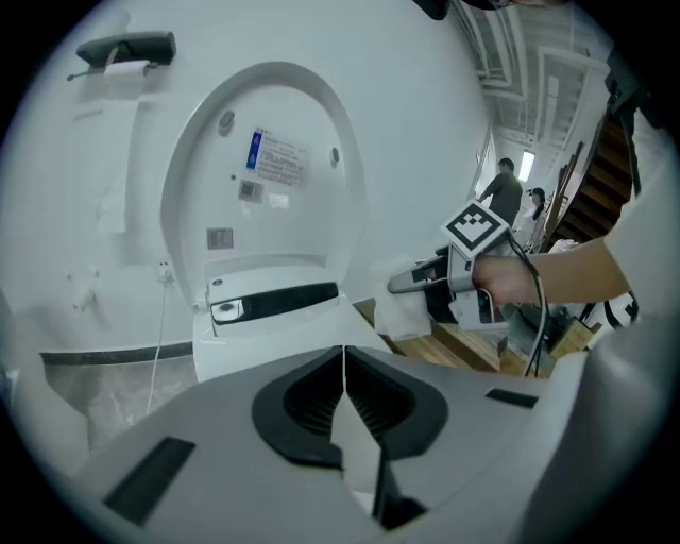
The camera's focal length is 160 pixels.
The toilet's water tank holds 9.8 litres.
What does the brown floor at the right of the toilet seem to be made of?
wood
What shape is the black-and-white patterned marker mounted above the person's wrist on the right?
square
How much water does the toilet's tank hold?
9.8 litres
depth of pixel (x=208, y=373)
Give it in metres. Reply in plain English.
0.191 m from the camera.
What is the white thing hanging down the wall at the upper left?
toilet paper
